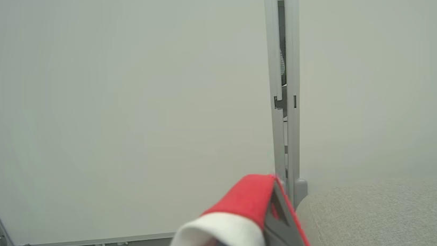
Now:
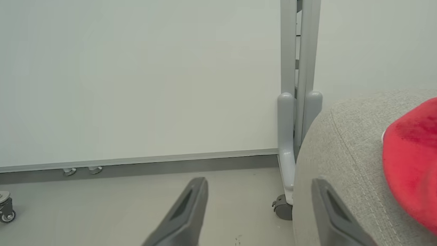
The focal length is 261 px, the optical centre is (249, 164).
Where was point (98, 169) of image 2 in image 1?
[125, 244]
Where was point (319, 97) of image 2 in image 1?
[305, 183]
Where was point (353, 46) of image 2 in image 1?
[325, 147]
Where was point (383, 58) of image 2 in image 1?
[348, 154]
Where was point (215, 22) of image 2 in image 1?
[227, 135]
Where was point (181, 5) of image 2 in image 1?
[204, 126]
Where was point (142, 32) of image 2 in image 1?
[175, 142]
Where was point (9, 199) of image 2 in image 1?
out of view
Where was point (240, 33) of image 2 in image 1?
[244, 142]
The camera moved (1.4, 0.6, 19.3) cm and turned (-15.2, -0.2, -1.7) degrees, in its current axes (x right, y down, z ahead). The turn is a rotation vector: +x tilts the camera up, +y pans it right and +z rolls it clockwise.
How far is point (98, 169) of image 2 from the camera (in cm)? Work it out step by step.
In image 1: (125, 244)
Lens distortion: small
Without the rotation = (125, 244) rotated by (15.2, 0.2, 1.7) degrees = (130, 169)
Parallax in x = 130 - 98 = 32 px
Pixels from centre = 130 - 249 = -119 px
Depth = (focal length * move right - pixels from centre * move ahead) / parallax = (261 * 1.4 - (-119) * 19.3) / 32 = (365.4 - (-2296.7)) / 32 = 2662.1 / 32 = 83.2 cm
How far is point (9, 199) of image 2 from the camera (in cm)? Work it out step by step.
In image 1: out of view, so can't triangulate
Depth: about 65.8 cm
